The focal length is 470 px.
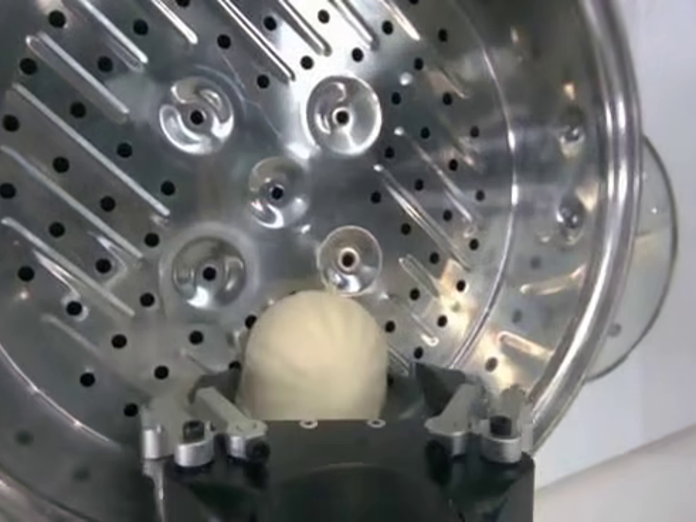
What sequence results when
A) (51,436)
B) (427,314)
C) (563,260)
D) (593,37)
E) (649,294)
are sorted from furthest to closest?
(649,294)
(427,314)
(563,260)
(593,37)
(51,436)

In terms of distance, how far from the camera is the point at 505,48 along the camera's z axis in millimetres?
258

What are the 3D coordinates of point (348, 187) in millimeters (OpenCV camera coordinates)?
(-1, -38, 245)

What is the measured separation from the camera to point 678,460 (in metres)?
0.53

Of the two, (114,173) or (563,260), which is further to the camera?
(563,260)

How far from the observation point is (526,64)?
0.25m

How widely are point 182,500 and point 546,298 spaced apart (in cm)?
19.4

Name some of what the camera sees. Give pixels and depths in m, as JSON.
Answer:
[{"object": "baozi", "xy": [316, 355], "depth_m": 0.218}]

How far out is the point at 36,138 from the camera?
189 millimetres

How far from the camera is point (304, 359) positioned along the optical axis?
21.7 cm

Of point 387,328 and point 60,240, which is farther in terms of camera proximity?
point 387,328

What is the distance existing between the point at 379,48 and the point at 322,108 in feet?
0.15

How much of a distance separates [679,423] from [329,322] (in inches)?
21.84

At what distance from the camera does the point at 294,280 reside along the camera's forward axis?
0.24 m

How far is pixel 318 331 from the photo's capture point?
223mm

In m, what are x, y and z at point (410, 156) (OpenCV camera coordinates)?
(0.033, -0.056, 0.258)

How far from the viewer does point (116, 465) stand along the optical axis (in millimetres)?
202

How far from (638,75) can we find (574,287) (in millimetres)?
387
